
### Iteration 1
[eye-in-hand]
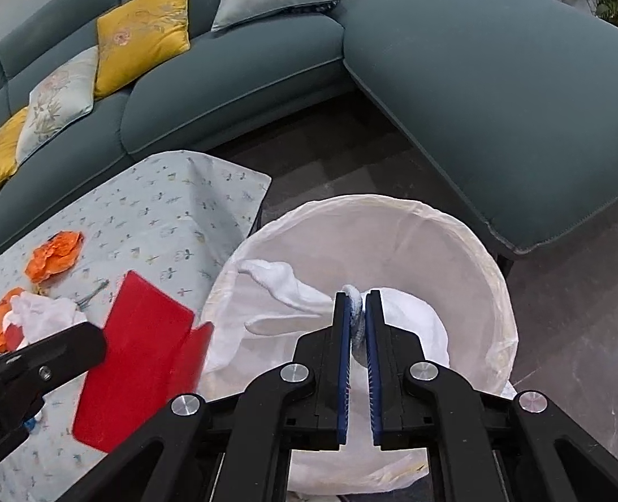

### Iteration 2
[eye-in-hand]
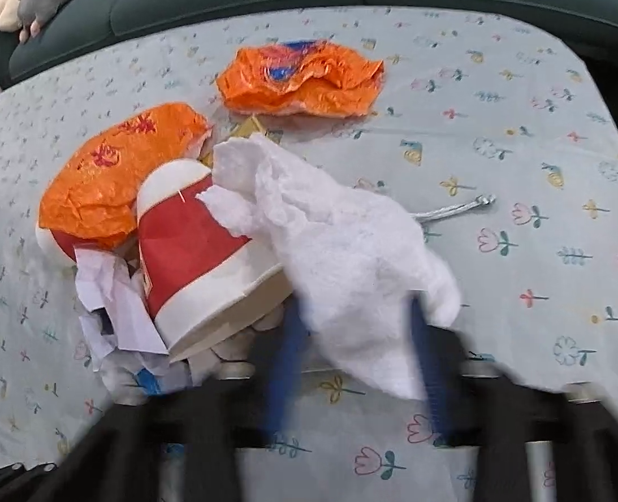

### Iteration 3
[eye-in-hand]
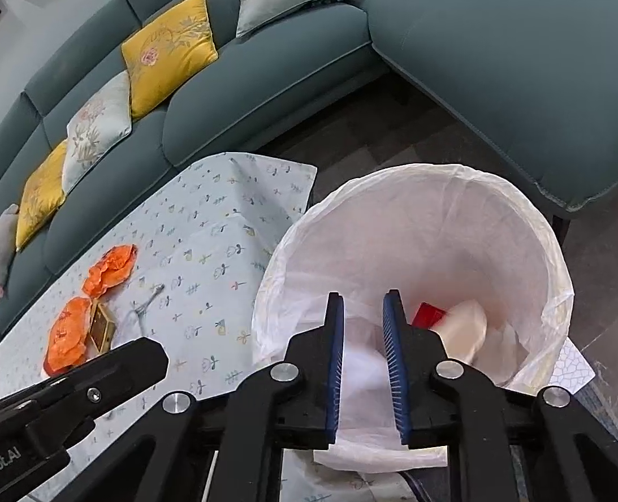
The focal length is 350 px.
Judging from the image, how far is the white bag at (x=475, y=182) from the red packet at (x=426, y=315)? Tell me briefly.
About 21.0 cm, straight-line.
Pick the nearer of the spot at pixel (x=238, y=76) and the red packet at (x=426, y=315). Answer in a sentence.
That would be the red packet at (x=426, y=315).
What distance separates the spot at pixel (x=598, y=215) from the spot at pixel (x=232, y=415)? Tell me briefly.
Around 83.8 cm.
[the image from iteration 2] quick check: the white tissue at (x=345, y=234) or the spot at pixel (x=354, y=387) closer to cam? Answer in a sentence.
It looks like the white tissue at (x=345, y=234) is nearer.
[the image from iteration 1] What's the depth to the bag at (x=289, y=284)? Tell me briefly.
Roughly 14.4 cm from the viewpoint.
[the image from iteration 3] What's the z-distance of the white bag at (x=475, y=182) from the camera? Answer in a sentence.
The white bag at (x=475, y=182) sits about 26.0 cm away.
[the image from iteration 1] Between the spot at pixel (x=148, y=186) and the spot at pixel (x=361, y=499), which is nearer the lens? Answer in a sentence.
The spot at pixel (x=361, y=499) sits closer.
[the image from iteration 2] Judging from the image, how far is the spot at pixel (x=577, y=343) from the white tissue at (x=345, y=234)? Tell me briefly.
approx 13.6 cm
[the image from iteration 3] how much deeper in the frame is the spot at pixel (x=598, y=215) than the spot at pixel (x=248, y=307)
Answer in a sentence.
It's 24.2 cm deeper.
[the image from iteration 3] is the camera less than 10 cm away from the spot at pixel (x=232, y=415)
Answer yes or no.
yes
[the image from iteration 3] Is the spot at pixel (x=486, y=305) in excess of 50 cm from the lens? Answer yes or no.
no
